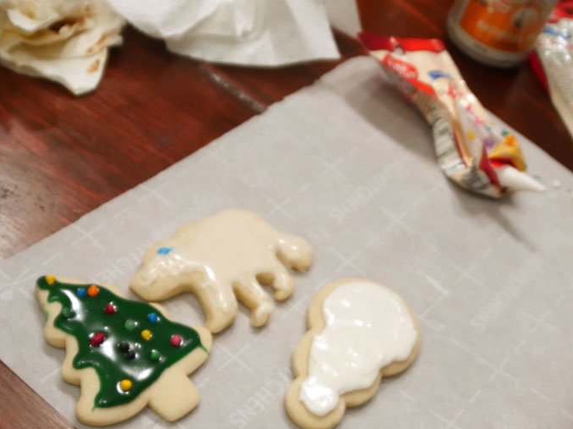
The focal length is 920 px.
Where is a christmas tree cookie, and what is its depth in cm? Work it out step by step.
Location: (121, 351)
Edges: (36, 294), (197, 403)
Apparent size = √((197 − 36)² + (403 − 294)²) = 194 px
Real size ≈ 9.1 cm
Depth = focal length × real size ÷ apparent size = 920 × 9.1 ÷ 194 = 43.2 cm
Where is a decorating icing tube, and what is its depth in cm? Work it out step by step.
Location: (454, 116)
Edges: (369, 32), (513, 191)
Apparent size = √((513 − 369)² + (191 − 32)²) = 215 px
Real size ≈ 12.8 cm
Depth = focal length × real size ÷ apparent size = 920 × 12.8 ÷ 215 = 54.8 cm
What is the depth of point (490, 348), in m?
0.478
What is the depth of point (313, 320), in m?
0.459
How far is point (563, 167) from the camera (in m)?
0.566
